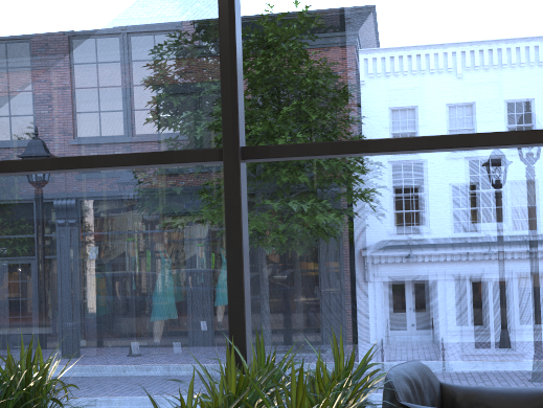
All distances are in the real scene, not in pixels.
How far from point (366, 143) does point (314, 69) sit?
15.5 meters

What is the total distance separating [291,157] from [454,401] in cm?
161

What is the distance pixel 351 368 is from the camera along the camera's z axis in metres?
4.99

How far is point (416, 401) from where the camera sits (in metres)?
4.64

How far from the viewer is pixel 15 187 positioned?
2172cm

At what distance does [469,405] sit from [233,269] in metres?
1.48

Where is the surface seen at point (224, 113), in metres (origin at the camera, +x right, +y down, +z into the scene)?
(-0.27, -0.52, 5.35)

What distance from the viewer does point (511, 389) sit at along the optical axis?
4.91m

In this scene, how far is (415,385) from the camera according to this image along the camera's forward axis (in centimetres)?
469

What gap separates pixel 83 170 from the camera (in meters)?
5.56

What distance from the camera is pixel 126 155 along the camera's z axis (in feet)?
17.9

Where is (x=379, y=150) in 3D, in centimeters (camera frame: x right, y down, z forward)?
(60, -30, 526)

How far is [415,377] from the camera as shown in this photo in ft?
15.5

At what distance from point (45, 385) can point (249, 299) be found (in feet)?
4.23

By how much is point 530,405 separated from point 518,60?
18.3 m

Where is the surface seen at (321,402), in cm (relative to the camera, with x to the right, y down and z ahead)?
(19, 76, 356)

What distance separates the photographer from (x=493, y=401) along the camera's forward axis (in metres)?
4.88

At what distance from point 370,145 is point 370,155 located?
125 mm
